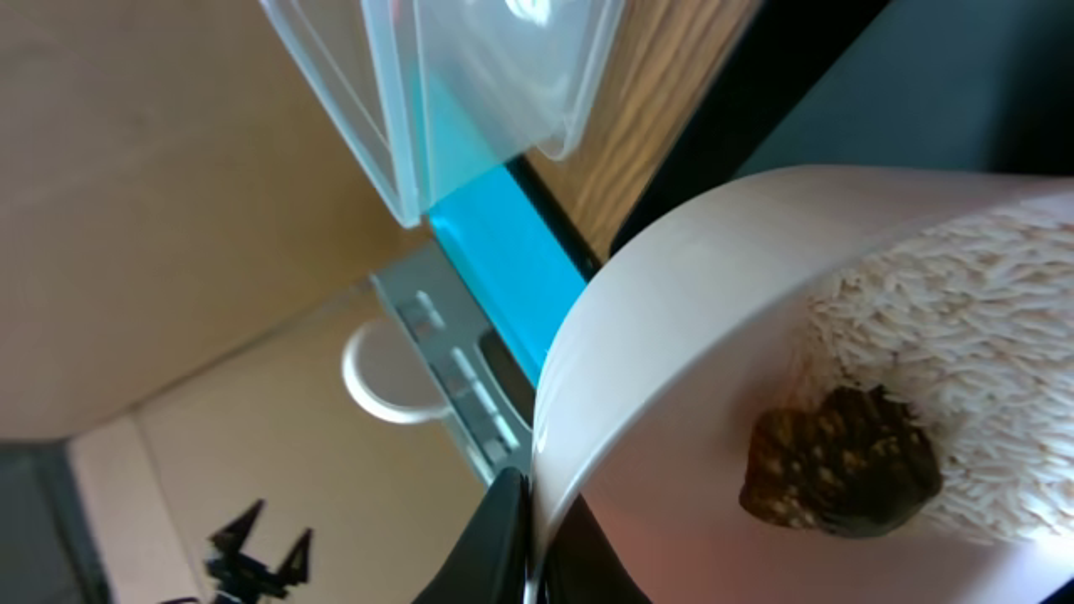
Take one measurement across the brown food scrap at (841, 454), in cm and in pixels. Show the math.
True size ~ 3.5 cm
Edge pixels: (841, 388), (841, 536)
Size in the image = 536 - 388 = 148 px
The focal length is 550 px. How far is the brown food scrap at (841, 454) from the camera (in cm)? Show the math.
Distance from the camera = focal length * true size / size in the image = 550 * 3.5 / 148 = 13.0 cm
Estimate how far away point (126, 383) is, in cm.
96.4
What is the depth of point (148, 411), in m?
1.045
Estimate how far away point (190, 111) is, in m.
0.580
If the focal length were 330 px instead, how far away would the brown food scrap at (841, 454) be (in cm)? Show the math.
Distance from the camera = focal length * true size / size in the image = 330 * 3.5 / 148 = 7.8 cm
